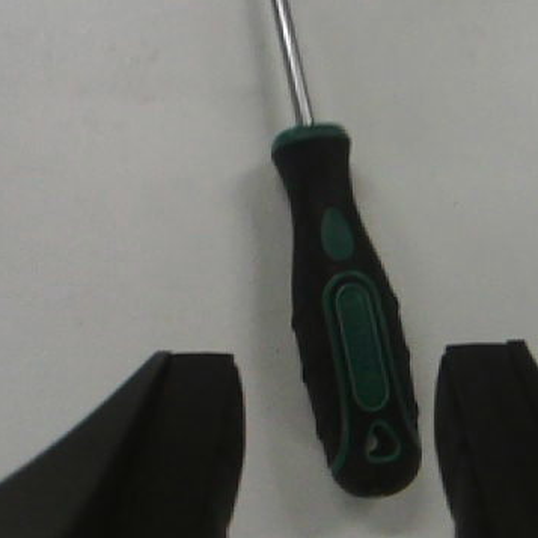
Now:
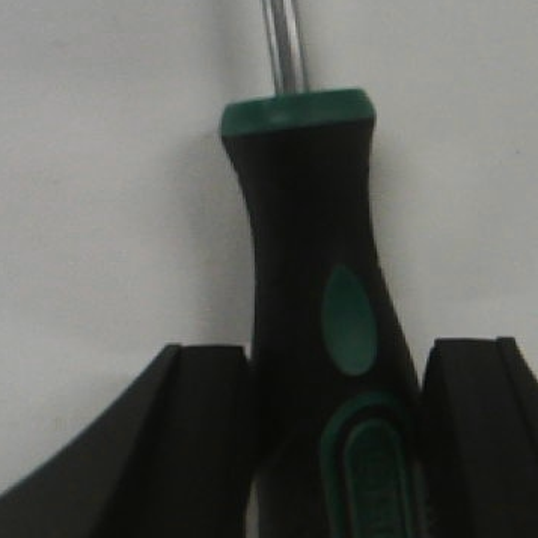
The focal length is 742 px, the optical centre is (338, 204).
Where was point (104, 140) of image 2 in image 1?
[208, 167]
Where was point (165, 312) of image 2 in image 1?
[239, 264]
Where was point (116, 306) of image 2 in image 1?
[211, 260]
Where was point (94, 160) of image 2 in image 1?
[202, 177]
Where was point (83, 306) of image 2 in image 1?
[192, 259]
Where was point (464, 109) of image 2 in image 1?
[409, 153]
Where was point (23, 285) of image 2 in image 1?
[159, 245]
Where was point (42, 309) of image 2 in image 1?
[169, 260]
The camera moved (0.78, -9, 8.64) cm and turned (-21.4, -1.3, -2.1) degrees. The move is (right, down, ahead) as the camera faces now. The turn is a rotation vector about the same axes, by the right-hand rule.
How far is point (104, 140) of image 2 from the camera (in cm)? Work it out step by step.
Same point in image 1: (208, 167)
Lens distortion: small
Without the rotation = (208, 167) rotated by (21.4, 1.3, 2.1) degrees = (221, -135)
Parallax in y = -135 - 140 = -275 px
Pixels from centre = -135 - 204 = -339 px
Depth = (focal length * move down - pixels from centre * move ahead) / parallax = (742 * (-9) - (-339) * 8.64) / (-275) = (-6678 - (-2928.96)) / (-275) = -3749.04 / (-275) = 13.6 cm
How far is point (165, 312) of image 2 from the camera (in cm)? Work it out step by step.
Same point in image 1: (239, 264)
Lens distortion: small
Without the rotation = (239, 264) rotated by (21.4, 1.3, 2.1) degrees = (256, -23)
Parallax in y = -23 - 312 = -335 px
Pixels from centre = -23 - 204 = -227 px
Depth = (focal length * move down - pixels from centre * move ahead) / parallax = (742 * (-9) - (-227) * 8.64) / (-335) = (-6678 - (-1961.28)) / (-335) = -4716.72 / (-335) = 14.1 cm
